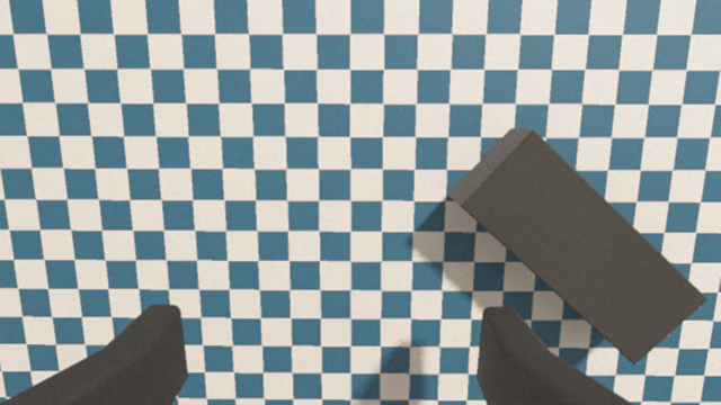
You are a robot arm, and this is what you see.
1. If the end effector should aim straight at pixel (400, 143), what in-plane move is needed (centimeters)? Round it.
2 cm right and 5 cm up
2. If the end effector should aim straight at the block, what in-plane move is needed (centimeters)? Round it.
7 cm right and 3 cm up
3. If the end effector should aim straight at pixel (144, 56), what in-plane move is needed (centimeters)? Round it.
6 cm left and 8 cm up
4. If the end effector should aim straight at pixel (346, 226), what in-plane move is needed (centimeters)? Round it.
0 cm right and 2 cm up
